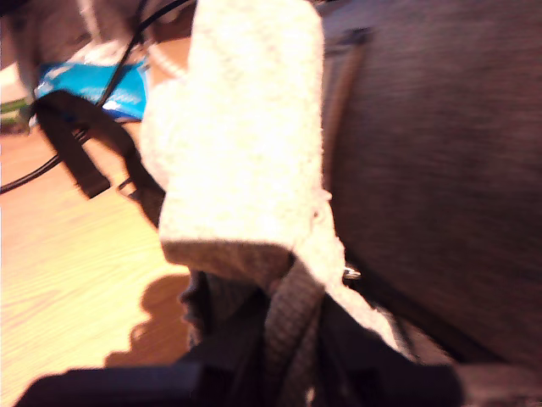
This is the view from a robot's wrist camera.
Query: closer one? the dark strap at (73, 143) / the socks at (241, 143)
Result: the socks
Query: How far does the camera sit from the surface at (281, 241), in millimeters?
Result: 92 mm
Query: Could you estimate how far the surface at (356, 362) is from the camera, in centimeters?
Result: 7.9 cm
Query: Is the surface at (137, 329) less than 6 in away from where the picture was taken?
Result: no
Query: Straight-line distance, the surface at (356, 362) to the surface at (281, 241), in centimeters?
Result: 3.1 cm
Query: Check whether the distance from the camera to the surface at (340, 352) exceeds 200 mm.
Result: no
